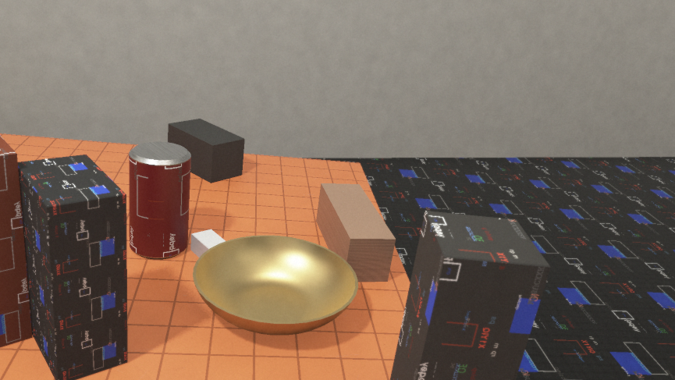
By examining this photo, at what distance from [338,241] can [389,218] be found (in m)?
1.990

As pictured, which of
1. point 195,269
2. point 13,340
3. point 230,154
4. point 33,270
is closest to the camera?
point 33,270

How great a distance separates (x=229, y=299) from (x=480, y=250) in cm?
31.8

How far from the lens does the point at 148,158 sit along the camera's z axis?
641 millimetres

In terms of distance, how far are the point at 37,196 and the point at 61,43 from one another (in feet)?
8.136

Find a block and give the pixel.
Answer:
[355,231]

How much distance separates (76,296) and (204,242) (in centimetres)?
22.9

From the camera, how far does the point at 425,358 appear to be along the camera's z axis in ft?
1.350

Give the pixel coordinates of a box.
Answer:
(209, 149)

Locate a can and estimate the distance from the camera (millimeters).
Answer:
(158,199), 653 millimeters

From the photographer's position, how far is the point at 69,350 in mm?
484

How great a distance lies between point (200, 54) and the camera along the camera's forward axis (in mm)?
2850

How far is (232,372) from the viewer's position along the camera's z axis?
0.532 m

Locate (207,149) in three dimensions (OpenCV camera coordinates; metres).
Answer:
(-0.193, -0.060, 0.888)

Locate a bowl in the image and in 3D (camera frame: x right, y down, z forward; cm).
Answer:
(275,284), at (-6.9, 10.4, 66.3)

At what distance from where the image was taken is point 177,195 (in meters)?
0.663

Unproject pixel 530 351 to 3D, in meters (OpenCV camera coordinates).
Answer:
(0.616, 0.517, 1.917)

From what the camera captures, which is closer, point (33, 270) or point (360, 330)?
point (33, 270)

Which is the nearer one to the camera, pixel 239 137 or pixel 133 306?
pixel 133 306

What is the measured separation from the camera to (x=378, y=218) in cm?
73.1

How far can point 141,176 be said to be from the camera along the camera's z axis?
64.4 cm
